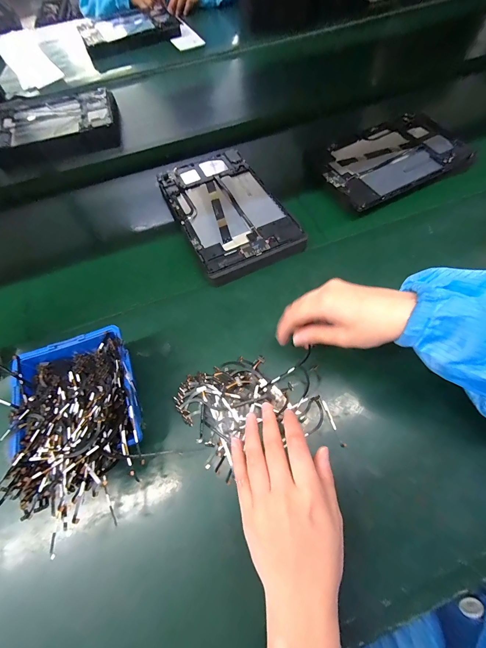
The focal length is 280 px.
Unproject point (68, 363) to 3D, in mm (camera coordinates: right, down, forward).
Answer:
(-193, 44, 314)

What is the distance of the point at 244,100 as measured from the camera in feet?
2.828

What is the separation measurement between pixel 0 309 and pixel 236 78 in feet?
2.799

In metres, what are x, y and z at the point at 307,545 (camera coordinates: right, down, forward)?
(0.048, 0.165, 0.210)

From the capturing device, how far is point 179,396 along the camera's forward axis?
1.091ft

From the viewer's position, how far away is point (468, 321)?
224 millimetres

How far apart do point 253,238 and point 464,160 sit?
38.7 cm

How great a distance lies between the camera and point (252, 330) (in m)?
0.367

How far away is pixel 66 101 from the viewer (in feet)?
1.988

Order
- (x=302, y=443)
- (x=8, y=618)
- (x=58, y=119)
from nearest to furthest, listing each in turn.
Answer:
(x=302, y=443) < (x=8, y=618) < (x=58, y=119)

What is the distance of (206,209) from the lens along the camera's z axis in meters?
0.442

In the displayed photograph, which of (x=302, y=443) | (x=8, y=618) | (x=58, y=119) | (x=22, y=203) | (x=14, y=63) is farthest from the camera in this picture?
(x=14, y=63)

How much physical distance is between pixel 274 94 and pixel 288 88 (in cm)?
4.5

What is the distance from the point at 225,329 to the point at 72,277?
0.274 m

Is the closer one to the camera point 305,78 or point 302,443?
point 302,443

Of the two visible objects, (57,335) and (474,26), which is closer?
(57,335)

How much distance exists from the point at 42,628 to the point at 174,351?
0.308m

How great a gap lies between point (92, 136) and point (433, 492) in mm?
791

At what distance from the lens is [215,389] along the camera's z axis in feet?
1.082

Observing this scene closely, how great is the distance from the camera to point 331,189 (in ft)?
1.497

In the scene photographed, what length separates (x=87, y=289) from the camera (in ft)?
1.427

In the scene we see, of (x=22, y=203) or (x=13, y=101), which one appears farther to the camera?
(x=13, y=101)

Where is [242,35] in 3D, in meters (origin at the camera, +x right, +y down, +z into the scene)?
(-0.001, -0.862, 0.846)
